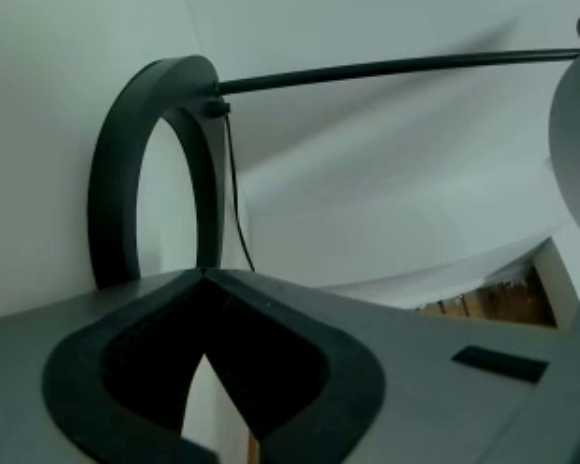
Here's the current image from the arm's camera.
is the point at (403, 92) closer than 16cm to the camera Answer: No
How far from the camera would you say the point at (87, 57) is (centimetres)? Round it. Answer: About 7cm
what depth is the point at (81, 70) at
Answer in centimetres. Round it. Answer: About 6cm
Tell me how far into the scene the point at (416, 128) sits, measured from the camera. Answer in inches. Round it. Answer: About 15in
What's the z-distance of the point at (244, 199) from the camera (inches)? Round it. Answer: About 18in
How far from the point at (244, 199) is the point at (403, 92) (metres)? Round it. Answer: About 0.28m
